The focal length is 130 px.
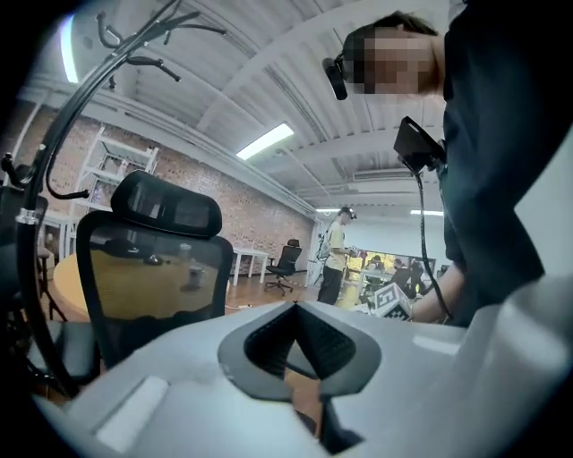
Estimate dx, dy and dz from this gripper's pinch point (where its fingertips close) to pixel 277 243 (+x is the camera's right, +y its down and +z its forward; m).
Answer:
(-0.426, 0.308, 4.245)

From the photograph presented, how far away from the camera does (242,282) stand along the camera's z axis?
9.755 feet

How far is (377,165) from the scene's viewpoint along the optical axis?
103.81 inches

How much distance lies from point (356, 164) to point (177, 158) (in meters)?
3.813

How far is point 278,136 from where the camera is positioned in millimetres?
1768

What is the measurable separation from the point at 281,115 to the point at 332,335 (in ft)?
8.812

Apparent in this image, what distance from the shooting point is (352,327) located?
0.061 meters

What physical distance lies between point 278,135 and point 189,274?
210.5cm

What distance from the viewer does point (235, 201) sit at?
10.346 ft

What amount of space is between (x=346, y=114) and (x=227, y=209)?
305.9 centimetres

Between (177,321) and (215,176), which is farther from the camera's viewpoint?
(215,176)

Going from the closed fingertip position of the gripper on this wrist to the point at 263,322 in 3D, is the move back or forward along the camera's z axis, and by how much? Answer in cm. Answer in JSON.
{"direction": "back", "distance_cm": 3.8}

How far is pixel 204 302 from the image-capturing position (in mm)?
416

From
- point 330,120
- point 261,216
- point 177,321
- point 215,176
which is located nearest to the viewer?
point 177,321

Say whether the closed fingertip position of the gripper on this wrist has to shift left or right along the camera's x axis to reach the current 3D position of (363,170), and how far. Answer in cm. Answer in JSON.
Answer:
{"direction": "right", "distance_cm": 179.7}

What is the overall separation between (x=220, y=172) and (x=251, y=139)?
1.036 meters

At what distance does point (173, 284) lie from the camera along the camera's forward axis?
33.1 cm

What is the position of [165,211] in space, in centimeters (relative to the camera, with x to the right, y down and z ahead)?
(-40.1, -6.8, 34.0)

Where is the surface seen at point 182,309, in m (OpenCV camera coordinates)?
(-0.354, 0.255, 0.338)

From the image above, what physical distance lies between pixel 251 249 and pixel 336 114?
11.531 feet

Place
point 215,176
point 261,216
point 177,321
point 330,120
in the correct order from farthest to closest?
1. point 261,216
2. point 215,176
3. point 330,120
4. point 177,321

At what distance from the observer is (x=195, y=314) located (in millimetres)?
376

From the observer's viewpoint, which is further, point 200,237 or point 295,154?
point 295,154

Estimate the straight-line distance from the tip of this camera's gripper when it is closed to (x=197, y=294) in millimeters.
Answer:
474

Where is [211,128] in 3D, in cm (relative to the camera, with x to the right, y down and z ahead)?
(-152.5, -204.2, 202.7)

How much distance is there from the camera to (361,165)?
2789 mm

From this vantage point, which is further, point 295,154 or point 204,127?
point 295,154
